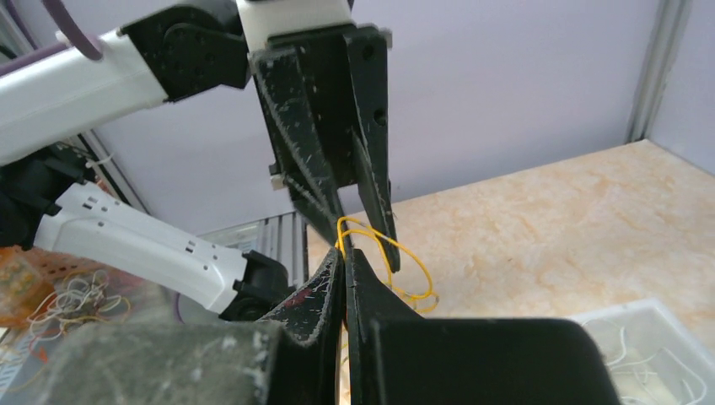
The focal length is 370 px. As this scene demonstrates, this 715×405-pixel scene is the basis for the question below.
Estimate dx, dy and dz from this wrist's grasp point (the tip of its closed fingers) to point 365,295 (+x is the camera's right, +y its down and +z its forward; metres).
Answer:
(0.006, 0.003, -0.056)

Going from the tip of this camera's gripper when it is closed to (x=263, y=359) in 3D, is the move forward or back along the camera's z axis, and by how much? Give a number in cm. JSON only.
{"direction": "back", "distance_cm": 11.7}

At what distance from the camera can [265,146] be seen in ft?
2.222

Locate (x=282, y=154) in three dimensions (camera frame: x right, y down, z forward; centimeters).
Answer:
(-4.1, -2.7, 19.9)

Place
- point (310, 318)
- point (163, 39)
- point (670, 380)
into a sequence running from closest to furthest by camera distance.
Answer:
point (310, 318), point (163, 39), point (670, 380)

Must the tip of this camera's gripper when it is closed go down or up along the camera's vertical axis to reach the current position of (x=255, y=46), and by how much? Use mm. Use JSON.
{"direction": "up", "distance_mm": 102}

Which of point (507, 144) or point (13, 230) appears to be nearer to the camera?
point (13, 230)

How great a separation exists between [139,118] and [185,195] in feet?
0.539

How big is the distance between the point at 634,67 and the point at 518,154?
258 millimetres

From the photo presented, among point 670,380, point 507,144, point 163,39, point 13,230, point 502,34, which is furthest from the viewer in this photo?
point 507,144

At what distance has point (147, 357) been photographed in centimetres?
3.1

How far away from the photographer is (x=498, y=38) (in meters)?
0.623

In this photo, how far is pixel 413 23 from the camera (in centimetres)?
59.3

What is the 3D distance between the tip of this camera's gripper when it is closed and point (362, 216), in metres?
0.568

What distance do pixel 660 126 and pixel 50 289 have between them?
1.199 m

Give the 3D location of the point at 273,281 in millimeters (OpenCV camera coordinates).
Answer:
(-103, 93, 444)

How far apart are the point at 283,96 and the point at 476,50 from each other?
0.555m

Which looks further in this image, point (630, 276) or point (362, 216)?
point (362, 216)

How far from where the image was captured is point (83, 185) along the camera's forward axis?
371mm

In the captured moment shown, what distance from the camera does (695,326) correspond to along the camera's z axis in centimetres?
42.3

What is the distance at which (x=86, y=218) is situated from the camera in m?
0.352

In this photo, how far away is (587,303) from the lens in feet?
1.557

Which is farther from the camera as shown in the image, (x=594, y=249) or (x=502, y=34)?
(x=502, y=34)

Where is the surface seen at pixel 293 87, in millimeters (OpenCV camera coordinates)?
(-31, -58, 179)

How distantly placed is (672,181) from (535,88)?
0.279 meters

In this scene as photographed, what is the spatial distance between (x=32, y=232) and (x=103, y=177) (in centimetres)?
34.1

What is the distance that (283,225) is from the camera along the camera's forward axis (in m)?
0.742
